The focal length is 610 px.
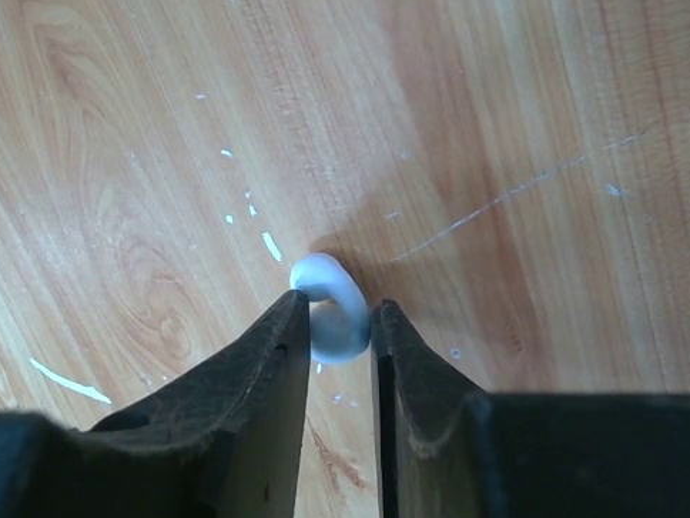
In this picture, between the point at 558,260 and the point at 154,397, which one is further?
the point at 558,260

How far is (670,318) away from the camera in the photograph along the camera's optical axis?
0.13 m

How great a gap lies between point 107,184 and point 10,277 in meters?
0.06

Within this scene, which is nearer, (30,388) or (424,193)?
(424,193)

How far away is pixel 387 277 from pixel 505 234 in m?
0.03

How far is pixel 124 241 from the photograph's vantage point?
178mm

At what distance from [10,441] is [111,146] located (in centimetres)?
14.1

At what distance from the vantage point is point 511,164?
0.421 feet

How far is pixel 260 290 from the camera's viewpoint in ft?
0.55

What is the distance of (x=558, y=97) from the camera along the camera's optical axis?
4.69 inches

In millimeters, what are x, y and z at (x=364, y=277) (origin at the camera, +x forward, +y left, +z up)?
(155, -5, -5)

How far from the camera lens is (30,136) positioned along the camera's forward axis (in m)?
0.17

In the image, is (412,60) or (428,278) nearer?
(412,60)

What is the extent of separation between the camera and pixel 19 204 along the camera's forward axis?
0.19 meters

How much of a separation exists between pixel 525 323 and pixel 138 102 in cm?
11.0

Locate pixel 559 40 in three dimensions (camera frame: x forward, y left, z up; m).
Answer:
(0.114, -0.041, 0.042)

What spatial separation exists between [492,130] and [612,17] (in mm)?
31

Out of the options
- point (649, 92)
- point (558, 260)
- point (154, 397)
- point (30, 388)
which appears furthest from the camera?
point (30, 388)

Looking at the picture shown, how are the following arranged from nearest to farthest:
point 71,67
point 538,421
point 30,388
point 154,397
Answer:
point 538,421 → point 154,397 → point 71,67 → point 30,388

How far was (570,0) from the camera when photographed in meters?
0.11

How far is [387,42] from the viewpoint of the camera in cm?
12.6

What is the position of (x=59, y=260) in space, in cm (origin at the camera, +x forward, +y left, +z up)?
(19.1, 8.8, 0.0)

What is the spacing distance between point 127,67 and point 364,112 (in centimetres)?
6.2
